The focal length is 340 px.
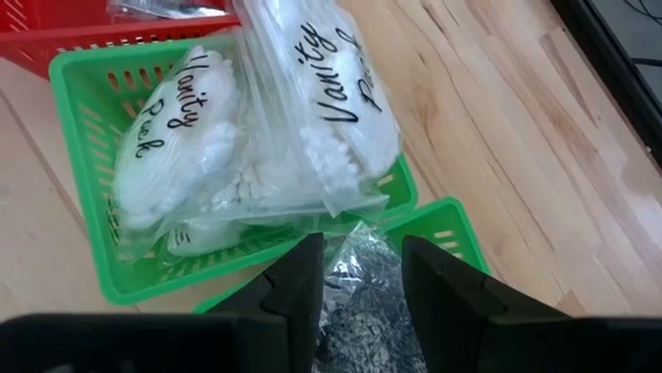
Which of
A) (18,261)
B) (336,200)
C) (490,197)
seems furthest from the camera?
(490,197)

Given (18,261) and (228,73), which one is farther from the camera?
(18,261)

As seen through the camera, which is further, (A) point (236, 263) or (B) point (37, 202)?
(B) point (37, 202)

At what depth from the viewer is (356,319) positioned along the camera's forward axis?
0.15m

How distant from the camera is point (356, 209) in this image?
0.512 ft

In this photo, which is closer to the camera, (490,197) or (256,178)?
(256,178)

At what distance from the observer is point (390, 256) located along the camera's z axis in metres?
0.16

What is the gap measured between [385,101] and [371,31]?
13.6 centimetres

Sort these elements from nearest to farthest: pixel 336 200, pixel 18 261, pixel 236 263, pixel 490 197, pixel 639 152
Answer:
1. pixel 336 200
2. pixel 236 263
3. pixel 18 261
4. pixel 490 197
5. pixel 639 152

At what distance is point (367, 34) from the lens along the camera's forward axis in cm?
26.7

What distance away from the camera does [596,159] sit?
315mm

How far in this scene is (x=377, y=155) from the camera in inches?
5.57

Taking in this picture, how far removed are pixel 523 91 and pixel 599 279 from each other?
17.6cm

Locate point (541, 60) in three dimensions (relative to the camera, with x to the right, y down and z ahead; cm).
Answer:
(20.3, -12.3, 32.0)

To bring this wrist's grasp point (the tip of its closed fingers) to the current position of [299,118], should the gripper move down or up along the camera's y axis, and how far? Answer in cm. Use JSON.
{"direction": "up", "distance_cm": 4.3}

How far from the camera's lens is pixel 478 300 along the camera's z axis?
6.4 cm

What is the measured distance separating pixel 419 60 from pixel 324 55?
0.565 feet

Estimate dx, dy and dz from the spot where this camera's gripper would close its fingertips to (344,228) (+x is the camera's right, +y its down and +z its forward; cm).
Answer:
(-0.4, 0.1, 5.1)

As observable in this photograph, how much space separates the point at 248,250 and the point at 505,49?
0.29m

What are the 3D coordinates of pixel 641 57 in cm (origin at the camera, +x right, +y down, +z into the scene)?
(31.3, -13.1, 33.5)

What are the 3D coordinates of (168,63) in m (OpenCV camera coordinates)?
(-0.081, -0.062, 0.165)

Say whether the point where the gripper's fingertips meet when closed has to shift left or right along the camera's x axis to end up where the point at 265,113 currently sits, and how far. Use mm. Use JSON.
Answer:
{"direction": "left", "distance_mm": 35}

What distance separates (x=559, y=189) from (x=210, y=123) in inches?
11.71

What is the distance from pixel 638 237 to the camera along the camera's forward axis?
0.31m

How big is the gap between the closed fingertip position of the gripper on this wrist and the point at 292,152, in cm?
4.3

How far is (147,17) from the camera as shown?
8.31 inches
